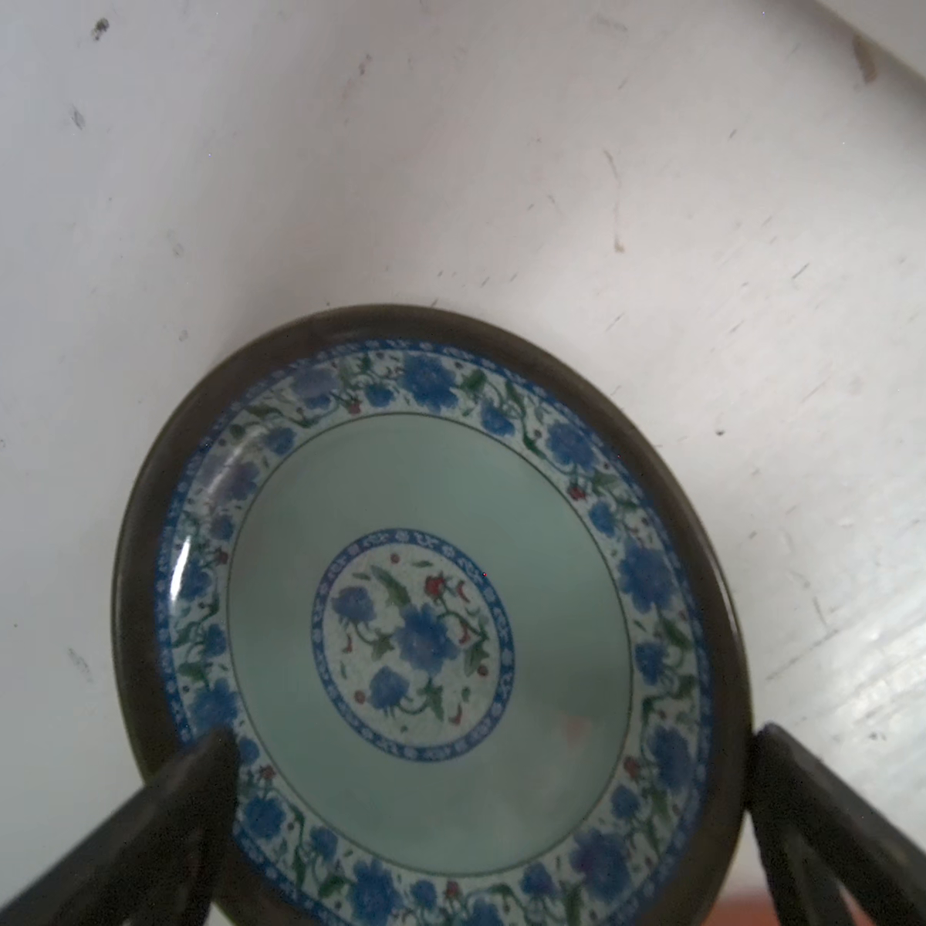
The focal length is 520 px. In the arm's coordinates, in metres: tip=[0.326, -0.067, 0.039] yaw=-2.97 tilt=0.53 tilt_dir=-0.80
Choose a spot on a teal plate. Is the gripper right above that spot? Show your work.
Teal plate: pixel (418, 586)
Where the gripper would land: (518, 691)
Gap right in the picture ≈ -0.023 m
Gap up in the picture ≈ 0.021 m
Picture right, in the arm's axes = (cos(yaw), sin(yaw)) = (cos(-2.97), sin(-2.97)) = (-0.985, -0.171)
Picture up, in the arm's axes = (-sin(yaw), cos(yaw)) = (0.171, -0.985)
Move = gap right × picture right + gap up × picture up = -0.023 × (-0.985, -0.171) + 0.021 × (0.171, -0.985) = (0.026, -0.017) m
New position = tip + move = (0.326, -0.067) + (0.026, -0.017) = (0.352, -0.084) m
Distance to move = √(0.026² + (-0.017)²) = 0.031 m
Lined up (within 0.02 m)? 0.031 ≥ 0.02, so no
